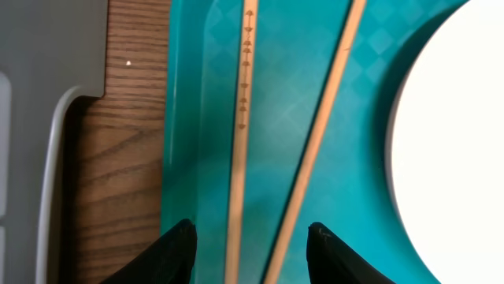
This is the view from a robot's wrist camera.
What's the sideways correction so the jaws line up with the round white plate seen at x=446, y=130?
Answer:
It comes to 11.0 cm to the right.
Is the gripper going to be short of the round white plate even after moving 10 cm in the direction it points?
Answer:
no
